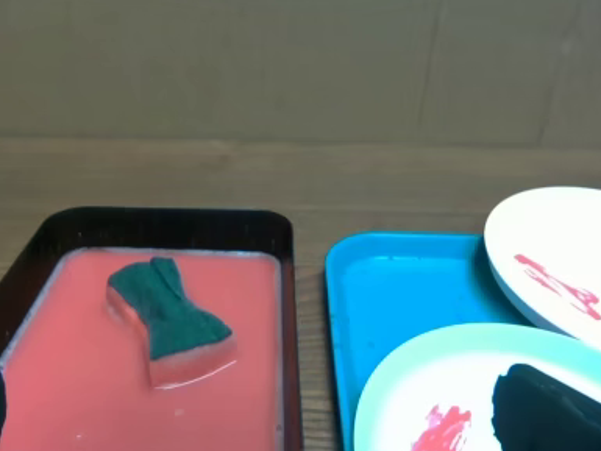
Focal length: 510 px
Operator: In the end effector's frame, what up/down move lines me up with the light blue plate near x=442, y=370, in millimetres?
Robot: 145 mm down
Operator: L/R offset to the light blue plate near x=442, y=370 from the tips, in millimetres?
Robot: 113 mm to the right
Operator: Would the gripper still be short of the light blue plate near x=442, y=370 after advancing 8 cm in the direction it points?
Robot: yes
